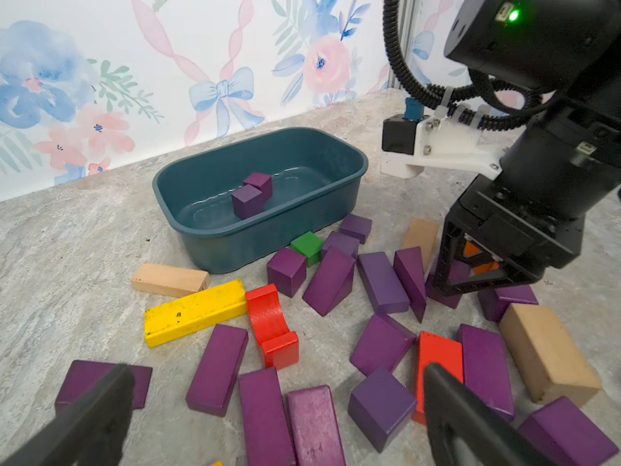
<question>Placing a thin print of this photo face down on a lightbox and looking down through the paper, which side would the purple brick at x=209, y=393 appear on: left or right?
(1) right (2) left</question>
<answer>(1)</answer>
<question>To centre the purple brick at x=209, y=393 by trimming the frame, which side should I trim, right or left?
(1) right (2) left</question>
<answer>(1)</answer>
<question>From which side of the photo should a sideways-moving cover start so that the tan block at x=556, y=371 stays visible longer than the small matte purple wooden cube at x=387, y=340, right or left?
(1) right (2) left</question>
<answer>(2)</answer>
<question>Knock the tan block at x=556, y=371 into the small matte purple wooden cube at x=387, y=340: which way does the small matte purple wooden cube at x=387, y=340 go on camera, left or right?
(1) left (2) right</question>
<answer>(1)</answer>
